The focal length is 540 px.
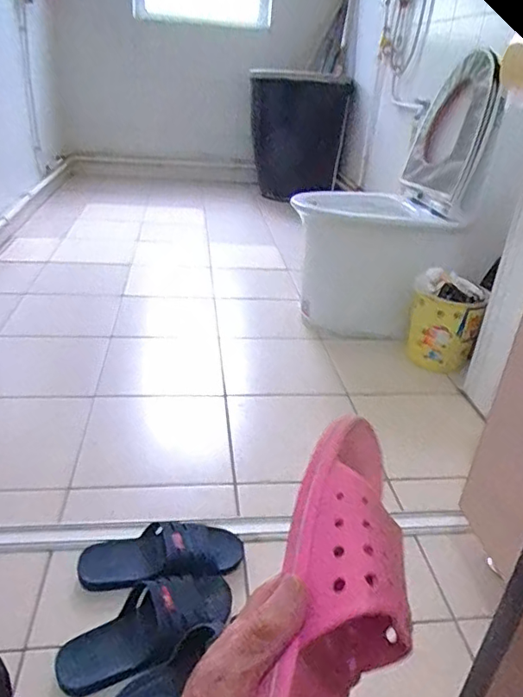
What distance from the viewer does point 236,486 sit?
1.121m

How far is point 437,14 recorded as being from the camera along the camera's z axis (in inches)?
80.70

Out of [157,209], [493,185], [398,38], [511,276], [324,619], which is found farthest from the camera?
[157,209]

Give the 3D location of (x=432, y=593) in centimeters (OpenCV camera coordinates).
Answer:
(31.3, 44.7, 98.5)

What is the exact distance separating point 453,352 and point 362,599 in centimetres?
137.2

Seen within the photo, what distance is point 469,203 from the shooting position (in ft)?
5.116

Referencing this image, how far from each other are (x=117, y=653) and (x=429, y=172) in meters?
1.486

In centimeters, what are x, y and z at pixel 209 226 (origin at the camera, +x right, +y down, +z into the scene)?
(-24.5, -57.3, 252.8)

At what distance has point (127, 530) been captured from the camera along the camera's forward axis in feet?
3.211

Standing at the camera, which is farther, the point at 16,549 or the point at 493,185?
the point at 493,185

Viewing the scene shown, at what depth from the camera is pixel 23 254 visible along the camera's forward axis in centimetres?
192.7

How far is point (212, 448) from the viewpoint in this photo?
1565 mm

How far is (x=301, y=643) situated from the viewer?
294 millimetres

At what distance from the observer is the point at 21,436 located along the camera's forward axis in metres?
1.364

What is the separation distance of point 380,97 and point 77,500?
7.523ft

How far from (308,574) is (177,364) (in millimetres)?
1543

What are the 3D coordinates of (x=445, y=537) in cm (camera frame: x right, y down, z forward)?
(34.7, 35.6, 101.4)

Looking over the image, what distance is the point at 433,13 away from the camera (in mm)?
2054

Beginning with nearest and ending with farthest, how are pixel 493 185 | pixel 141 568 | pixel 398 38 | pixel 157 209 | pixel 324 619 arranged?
1. pixel 324 619
2. pixel 141 568
3. pixel 493 185
4. pixel 398 38
5. pixel 157 209

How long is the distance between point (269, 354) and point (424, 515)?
3.007 ft

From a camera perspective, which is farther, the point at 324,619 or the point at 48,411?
the point at 48,411

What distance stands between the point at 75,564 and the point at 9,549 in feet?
0.386

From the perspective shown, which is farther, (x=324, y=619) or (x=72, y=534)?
(x=72, y=534)
